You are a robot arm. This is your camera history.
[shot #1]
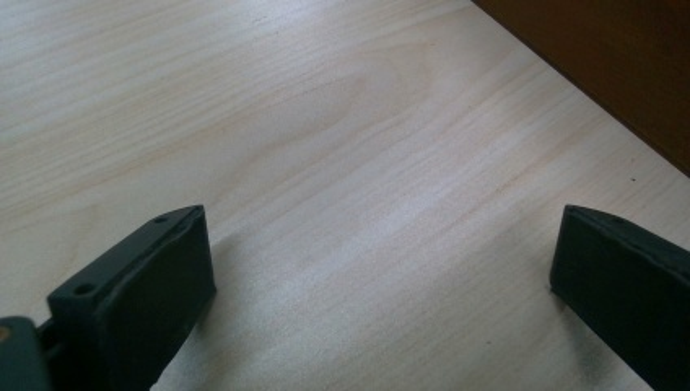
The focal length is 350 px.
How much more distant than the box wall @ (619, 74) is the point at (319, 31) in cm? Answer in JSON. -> {"answer_cm": 2.7}
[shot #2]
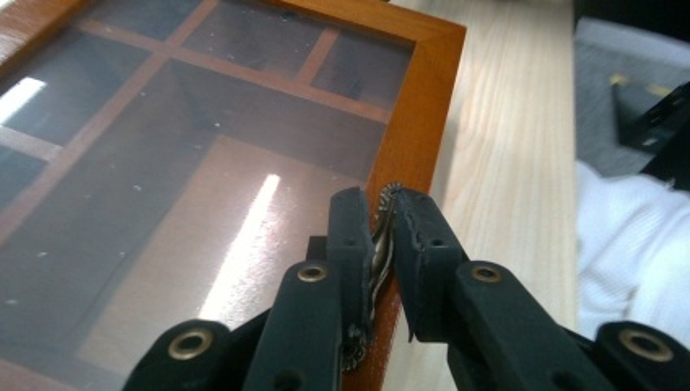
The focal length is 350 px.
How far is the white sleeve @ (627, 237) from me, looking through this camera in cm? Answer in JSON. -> {"answer_cm": 23.8}
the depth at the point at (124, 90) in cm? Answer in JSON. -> {"answer_cm": 16.1}
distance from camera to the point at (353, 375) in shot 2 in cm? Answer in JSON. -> {"answer_cm": 8.6}
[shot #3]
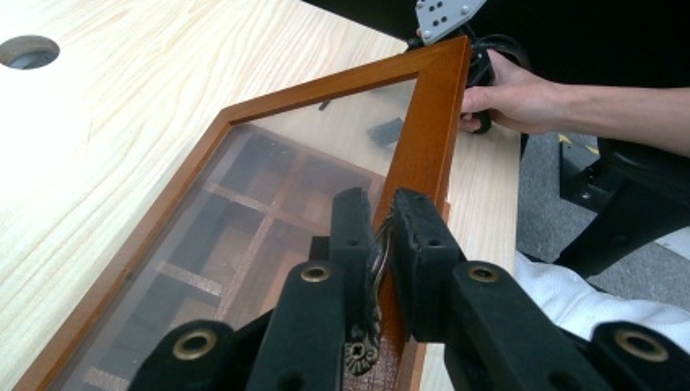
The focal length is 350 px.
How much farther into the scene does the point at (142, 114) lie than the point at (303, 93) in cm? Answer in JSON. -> {"answer_cm": 7.1}
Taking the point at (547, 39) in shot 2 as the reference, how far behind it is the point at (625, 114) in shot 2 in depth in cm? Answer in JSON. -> {"answer_cm": 95.7}
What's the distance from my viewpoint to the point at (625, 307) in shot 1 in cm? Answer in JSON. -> {"answer_cm": 6.8}
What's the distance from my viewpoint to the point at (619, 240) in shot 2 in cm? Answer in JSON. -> {"answer_cm": 23.8}
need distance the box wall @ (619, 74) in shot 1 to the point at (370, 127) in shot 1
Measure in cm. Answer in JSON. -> {"answer_cm": 8.4}
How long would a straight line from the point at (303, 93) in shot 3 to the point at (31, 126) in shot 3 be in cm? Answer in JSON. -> {"answer_cm": 24.5}
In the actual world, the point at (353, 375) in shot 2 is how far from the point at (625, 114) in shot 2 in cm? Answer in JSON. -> {"answer_cm": 155.2}
